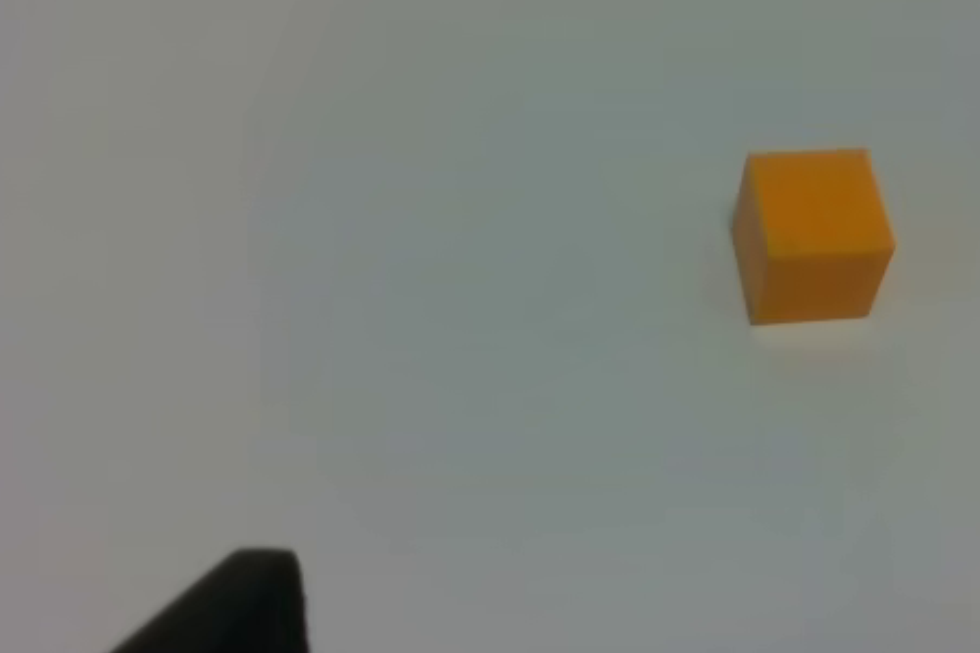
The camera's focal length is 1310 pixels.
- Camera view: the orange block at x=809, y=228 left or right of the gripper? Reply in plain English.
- right
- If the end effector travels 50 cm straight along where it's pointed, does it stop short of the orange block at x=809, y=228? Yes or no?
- no
